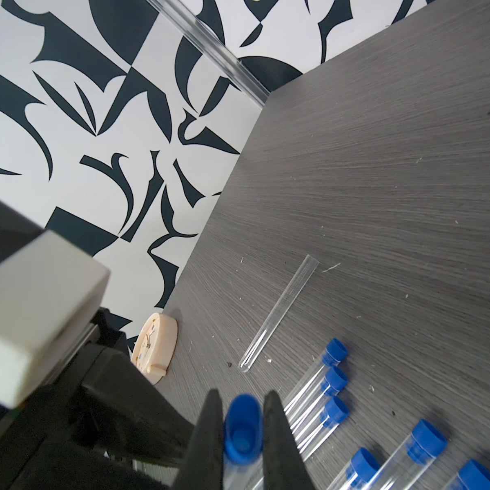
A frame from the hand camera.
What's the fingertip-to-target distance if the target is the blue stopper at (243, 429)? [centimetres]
The gap is 2.1cm.

